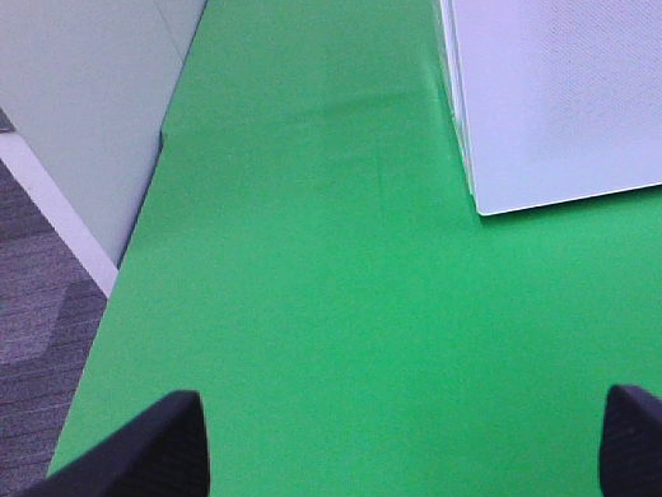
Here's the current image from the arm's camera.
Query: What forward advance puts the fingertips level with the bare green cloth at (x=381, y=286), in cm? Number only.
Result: 39.8
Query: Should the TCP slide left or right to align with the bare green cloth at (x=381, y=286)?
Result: left
